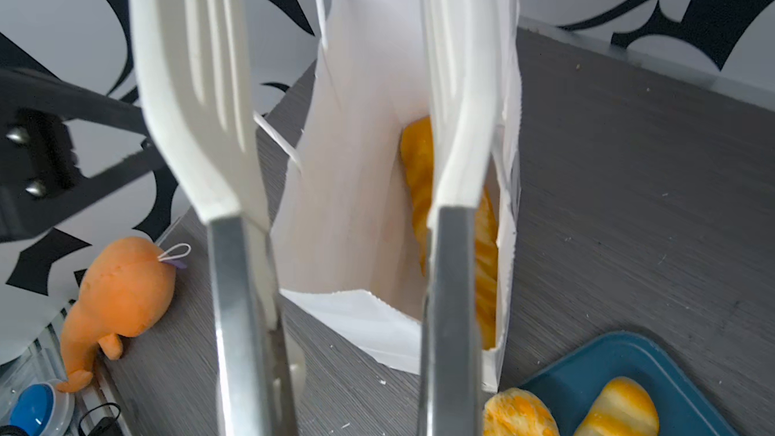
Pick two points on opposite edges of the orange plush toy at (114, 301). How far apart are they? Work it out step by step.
Real size ≈ 19.6 cm
Opposite edges: (61, 354), (162, 254)
Apparent size = √((162 - 61)² + (354 - 254)²) = 142 px
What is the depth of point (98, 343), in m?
0.543
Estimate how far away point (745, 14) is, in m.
0.363
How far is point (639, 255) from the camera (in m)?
0.376
